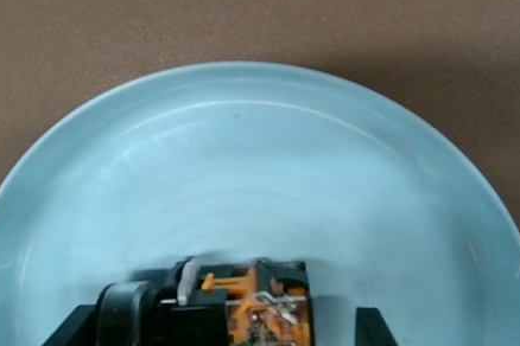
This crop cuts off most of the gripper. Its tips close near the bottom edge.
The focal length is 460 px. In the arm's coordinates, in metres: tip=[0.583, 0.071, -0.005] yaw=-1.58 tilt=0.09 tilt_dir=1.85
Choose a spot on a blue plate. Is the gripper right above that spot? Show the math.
Blue plate: pixel (227, 161)
Going straight down, the gripper lands at: (227, 335)
Offset right in the picture: about 0.002 m
Offset up in the picture: about 0.063 m
Picture right, in the arm's axes = (cos(yaw), sin(yaw)) = (cos(-1.58), sin(-1.58)) = (-0.009, -1.000)
Picture up, in the arm's axes = (-sin(yaw), cos(yaw)) = (1.000, -0.009)
Move = offset right * picture right + offset up * picture up = 0.002 * (-0.009, -1.000) + 0.063 * (1.000, -0.009) = (0.063, -0.003) m
Target = tip + move = (0.583, 0.071) + (0.063, -0.003) = (0.646, 0.068) m
Distance to move = sqrt(0.063^2 + (-0.003)^2) = 0.063 m
Lined up (within 0.02 m)? 0.063 >= 0.02, so no
